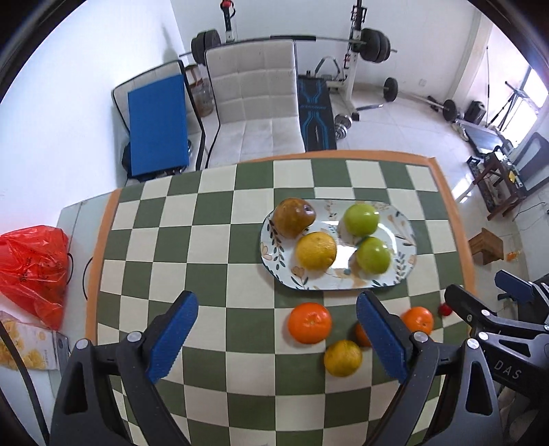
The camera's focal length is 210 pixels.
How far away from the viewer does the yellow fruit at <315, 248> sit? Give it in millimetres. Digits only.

294

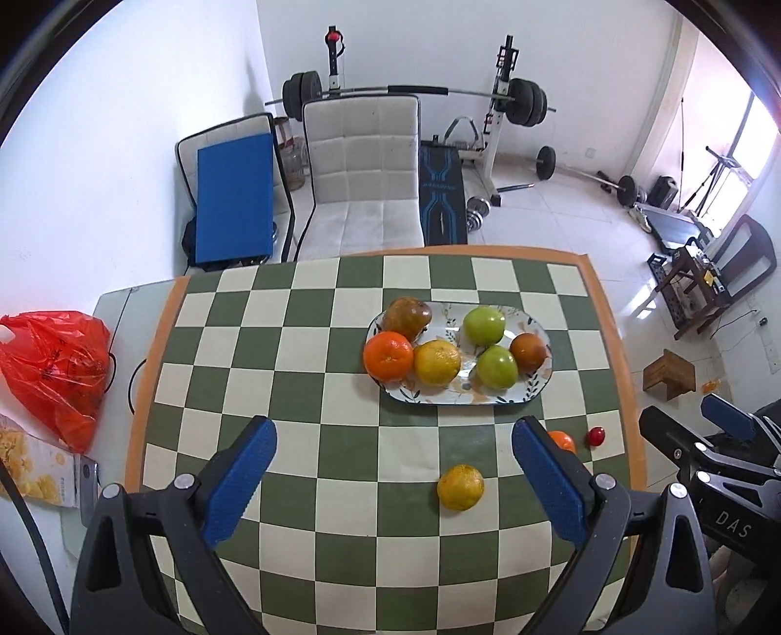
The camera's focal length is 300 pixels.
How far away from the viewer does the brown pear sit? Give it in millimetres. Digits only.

395

